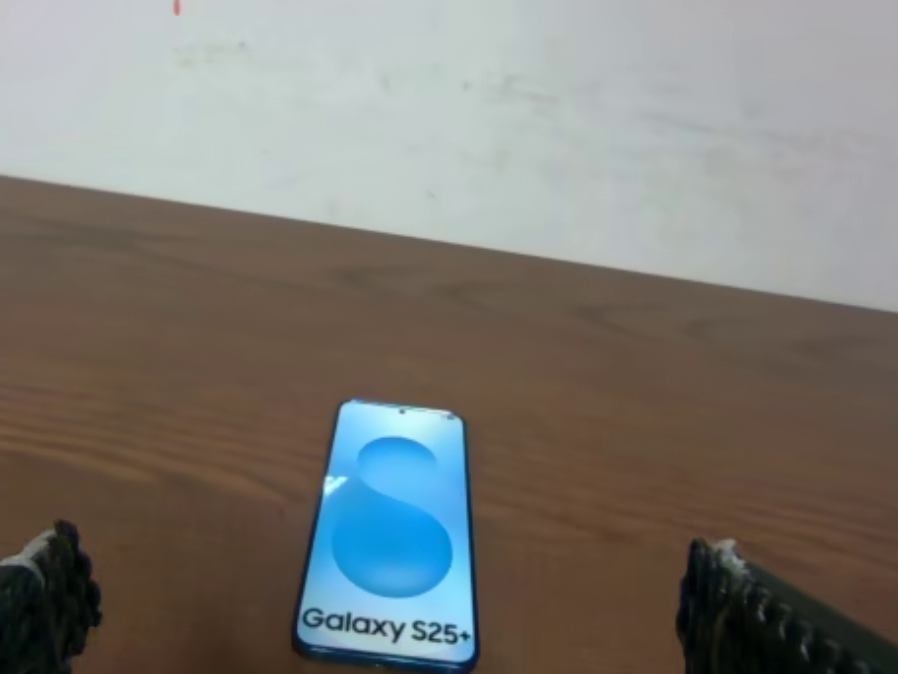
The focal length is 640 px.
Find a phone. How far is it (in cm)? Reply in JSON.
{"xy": [388, 598], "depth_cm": 26.7}
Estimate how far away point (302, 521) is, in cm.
30.6
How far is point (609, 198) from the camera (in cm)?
57.9
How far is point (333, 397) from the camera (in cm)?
38.9
